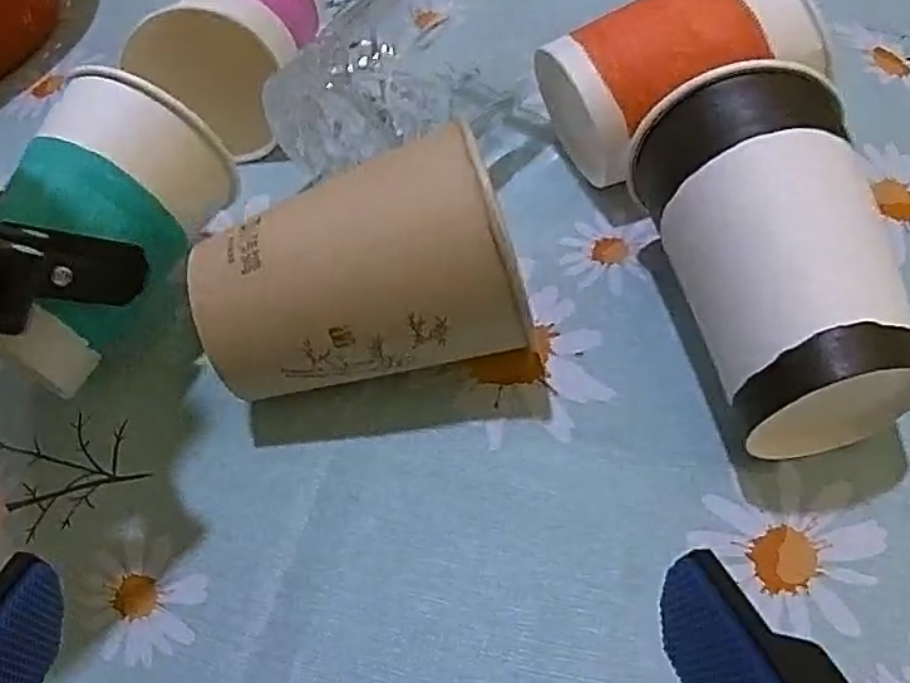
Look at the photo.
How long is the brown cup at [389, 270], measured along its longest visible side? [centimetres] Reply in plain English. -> The estimated length of the brown cup at [389, 270] is 8.7 cm.
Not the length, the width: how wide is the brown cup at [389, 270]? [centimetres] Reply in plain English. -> Edge to edge, the brown cup at [389, 270] spans 5.6 cm.
